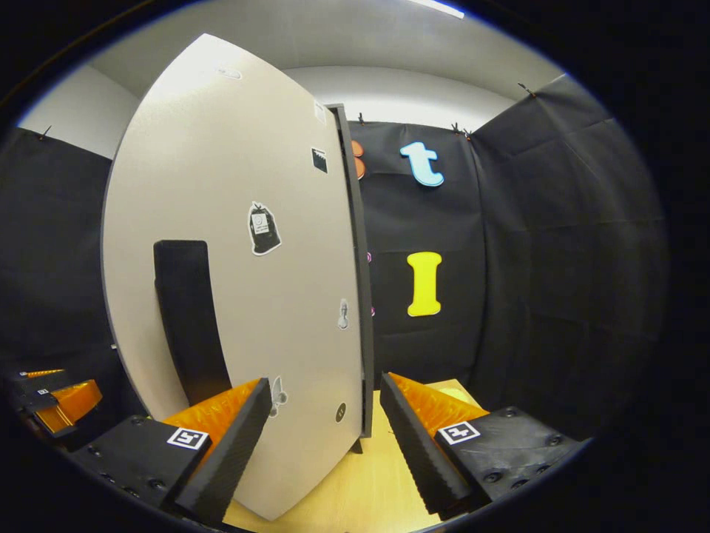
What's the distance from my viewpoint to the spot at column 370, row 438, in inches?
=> The camera is 20.4in from the spot at column 370, row 438.
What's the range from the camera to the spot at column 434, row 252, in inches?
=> Roughly 43.7in.
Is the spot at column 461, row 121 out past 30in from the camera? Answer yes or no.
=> Yes.
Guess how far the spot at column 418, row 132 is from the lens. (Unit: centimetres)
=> The spot at column 418, row 132 sits about 121.6cm away.
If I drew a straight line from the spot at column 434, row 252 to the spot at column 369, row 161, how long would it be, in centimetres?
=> Roughly 62.8cm in a straight line.
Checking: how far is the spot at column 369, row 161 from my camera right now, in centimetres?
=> Approximately 114.1cm.
